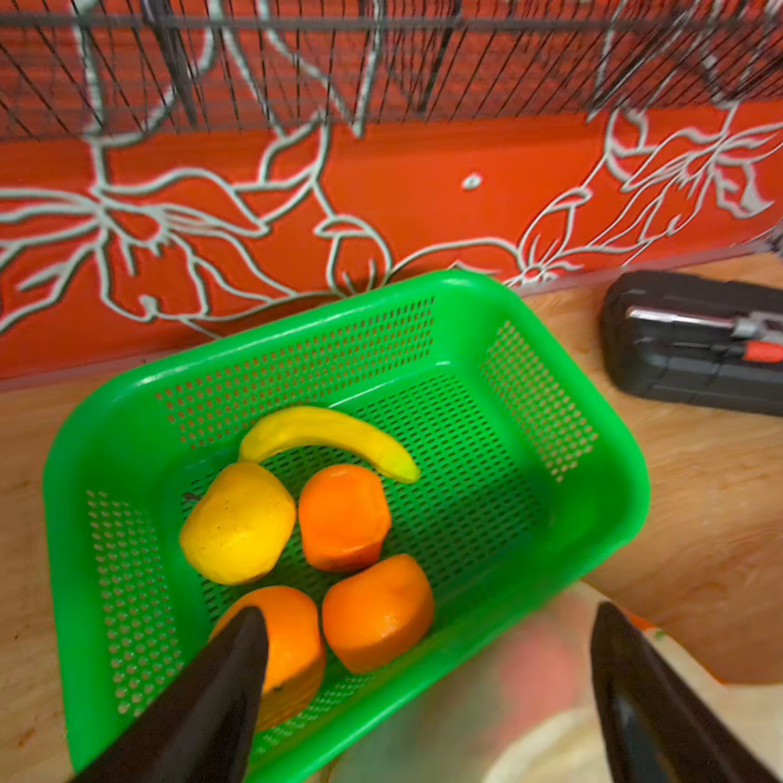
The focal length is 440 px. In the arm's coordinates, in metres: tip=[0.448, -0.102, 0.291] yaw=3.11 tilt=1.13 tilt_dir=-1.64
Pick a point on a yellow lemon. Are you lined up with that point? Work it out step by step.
Yellow lemon: pixel (236, 521)
Where the gripper would land if lowered vertically: (390, 698)
Error right in the image ≈ -0.106 m
Error up in the image ≈ 0.092 m
Image right, in the arm's axes = (cos(yaw), sin(yaw)) = (cos(3.11), sin(3.11)) = (-1.000, 0.032)
Image up, in the arm's axes = (-sin(yaw), cos(yaw)) = (-0.032, -1.000)
Move = error right × image right + error up × image up = -0.106 × (-1.000, 0.032) + 0.092 × (-0.032, -1.000) = (0.103, -0.095) m
New position = tip + move = (0.448, -0.102) + (0.103, -0.095) = (0.551, -0.197) m
Length of the move = √(0.103² + (-0.095)²) = 0.140 m
Lined up (within 0.02 m)? 0.140 ≥ 0.02, so no
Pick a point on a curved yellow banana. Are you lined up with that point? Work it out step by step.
Curved yellow banana: pixel (331, 434)
Where the gripper would land if lowered vertically: (390, 698)
Error right in the image ≈ -0.057 m
Error up in the image ≈ 0.180 m
Image right, in the arm's axes = (cos(yaw), sin(yaw)) = (cos(3.11), sin(3.11)) = (-1.000, 0.032)
Image up, in the arm's axes = (-sin(yaw), cos(yaw)) = (-0.032, -1.000)
Move = error right × image right + error up × image up = -0.057 × (-1.000, 0.032) + 0.180 × (-0.032, -1.000) = (0.051, -0.182) m
New position = tip + move = (0.448, -0.102) + (0.051, -0.182) = (0.499, -0.284) m
Length of the move = √(0.051² + (-0.182)²) = 0.189 m
Lined up (within 0.02 m)? 0.189 ≥ 0.02, so no
